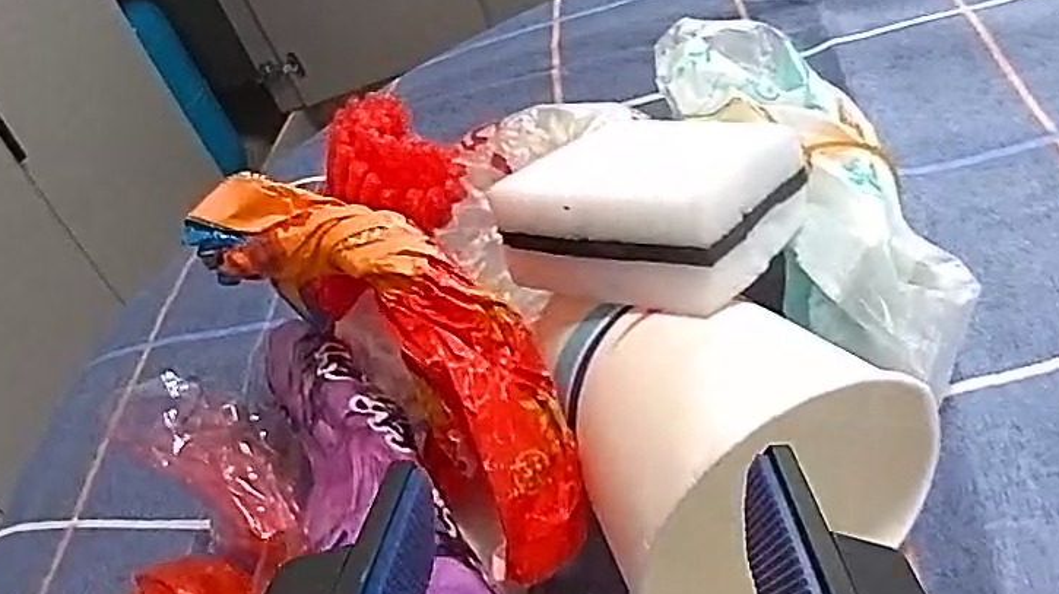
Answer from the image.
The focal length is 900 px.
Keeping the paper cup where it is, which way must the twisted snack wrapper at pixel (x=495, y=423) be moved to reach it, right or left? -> Right.
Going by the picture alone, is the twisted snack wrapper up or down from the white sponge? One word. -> Down.
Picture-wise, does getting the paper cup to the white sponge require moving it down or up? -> Up.
